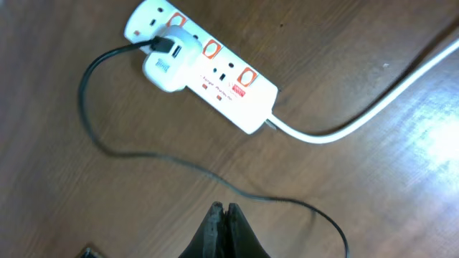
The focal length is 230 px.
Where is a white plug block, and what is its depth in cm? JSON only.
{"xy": [219, 76], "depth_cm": 28.1}
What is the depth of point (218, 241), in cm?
6.5
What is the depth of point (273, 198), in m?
0.322
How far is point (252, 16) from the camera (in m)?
0.289
